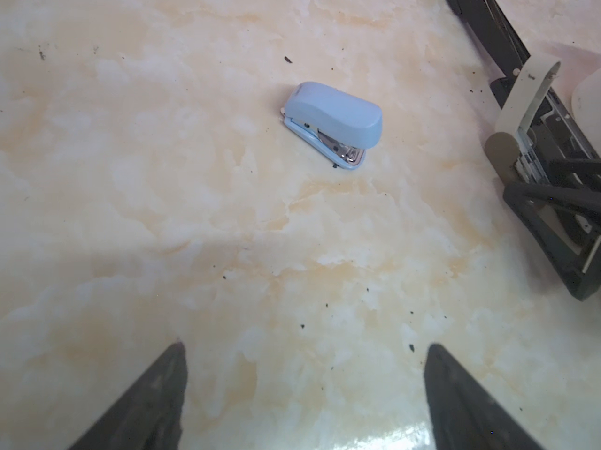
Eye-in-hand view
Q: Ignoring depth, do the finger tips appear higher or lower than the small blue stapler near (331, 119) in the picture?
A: lower
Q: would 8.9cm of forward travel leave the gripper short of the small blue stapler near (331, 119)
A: yes
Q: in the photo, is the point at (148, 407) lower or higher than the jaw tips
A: lower
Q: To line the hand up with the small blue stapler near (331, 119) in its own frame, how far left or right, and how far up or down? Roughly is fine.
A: 2cm to the right / 4cm up
